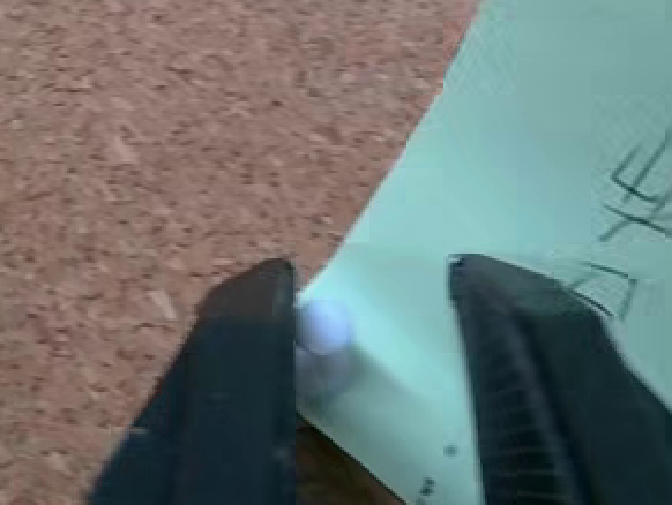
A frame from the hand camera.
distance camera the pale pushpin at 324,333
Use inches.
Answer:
4.2 inches.
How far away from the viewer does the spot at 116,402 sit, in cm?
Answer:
10.5 centimeters.
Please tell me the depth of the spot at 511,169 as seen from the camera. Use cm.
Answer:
10.6 centimeters.
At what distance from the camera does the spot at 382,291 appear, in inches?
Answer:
4.5 inches.
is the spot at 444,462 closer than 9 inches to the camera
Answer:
Yep.
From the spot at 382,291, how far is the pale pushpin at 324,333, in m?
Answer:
0.010 meters.
